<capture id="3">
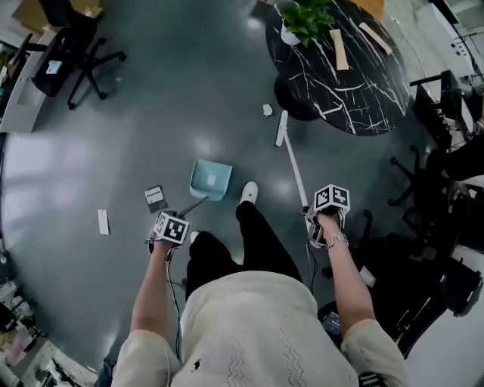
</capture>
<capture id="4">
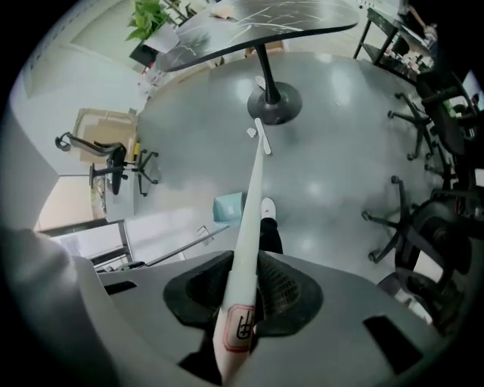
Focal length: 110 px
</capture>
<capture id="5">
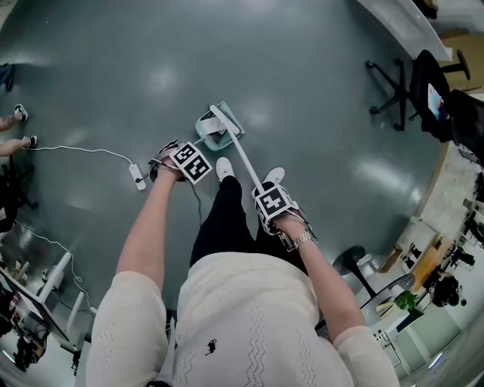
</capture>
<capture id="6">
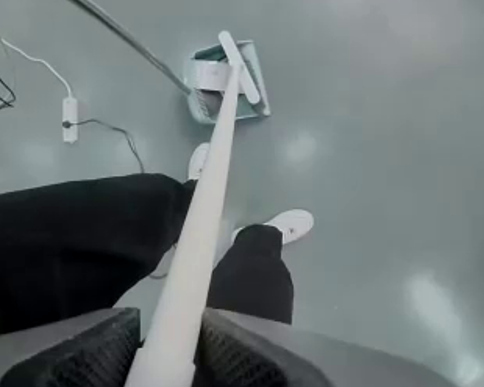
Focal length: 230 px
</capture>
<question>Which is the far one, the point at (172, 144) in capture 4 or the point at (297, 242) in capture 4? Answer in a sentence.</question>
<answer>The point at (172, 144) in capture 4 is the more distant one.</answer>
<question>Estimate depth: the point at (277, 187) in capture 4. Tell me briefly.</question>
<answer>Around 32.5 inches.</answer>
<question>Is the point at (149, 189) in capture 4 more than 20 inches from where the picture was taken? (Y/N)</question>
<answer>Y</answer>
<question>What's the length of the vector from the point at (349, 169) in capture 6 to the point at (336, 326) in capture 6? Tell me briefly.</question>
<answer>About 25.9 inches, straight-line.</answer>
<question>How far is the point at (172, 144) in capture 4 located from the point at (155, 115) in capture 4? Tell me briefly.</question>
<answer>About 34.3 inches apart.</answer>
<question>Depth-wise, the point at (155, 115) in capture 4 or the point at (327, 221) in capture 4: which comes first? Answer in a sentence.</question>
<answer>That's the point at (327, 221) in capture 4.</answer>
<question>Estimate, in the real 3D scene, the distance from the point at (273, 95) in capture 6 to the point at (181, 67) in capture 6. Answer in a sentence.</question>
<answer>It comes to 12.8 inches.</answer>
